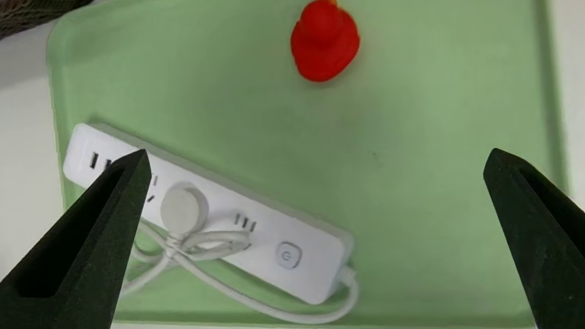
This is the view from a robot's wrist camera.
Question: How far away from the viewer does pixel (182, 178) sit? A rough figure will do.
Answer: 32 centimeters

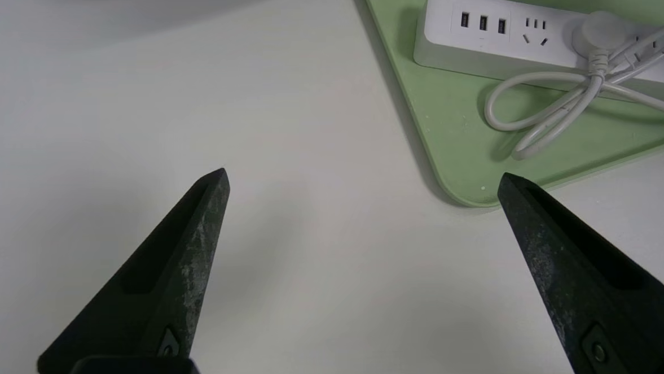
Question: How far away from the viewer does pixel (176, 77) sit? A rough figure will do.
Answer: 29 centimeters

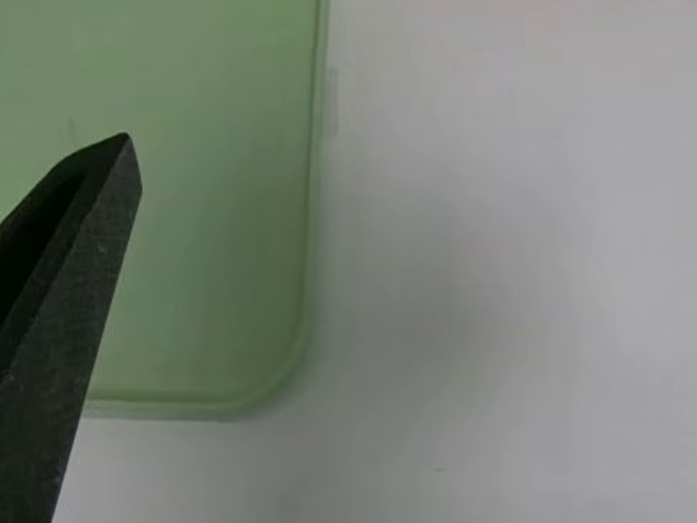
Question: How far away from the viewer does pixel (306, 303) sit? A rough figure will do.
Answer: 36 centimeters

